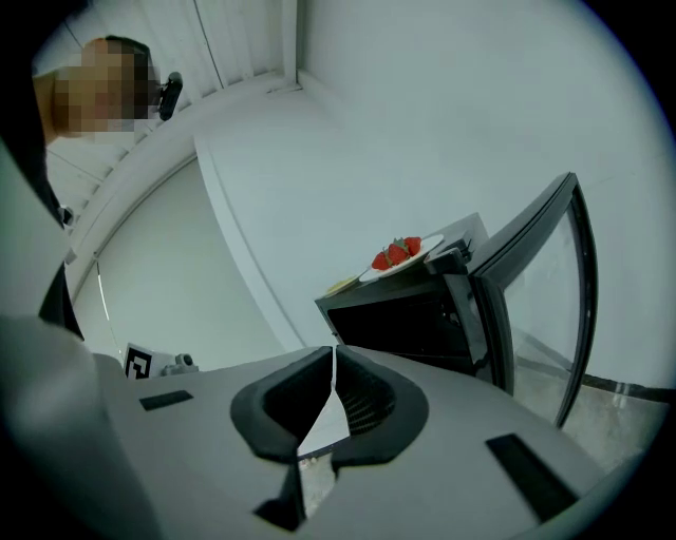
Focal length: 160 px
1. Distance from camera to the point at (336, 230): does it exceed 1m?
No.
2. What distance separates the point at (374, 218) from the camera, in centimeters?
87.8cm.
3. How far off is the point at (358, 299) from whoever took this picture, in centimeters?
29.8cm.
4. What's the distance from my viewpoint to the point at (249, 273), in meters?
0.790m.
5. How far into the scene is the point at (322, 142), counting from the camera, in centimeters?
89.1cm.
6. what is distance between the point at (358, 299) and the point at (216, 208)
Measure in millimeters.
1012mm.
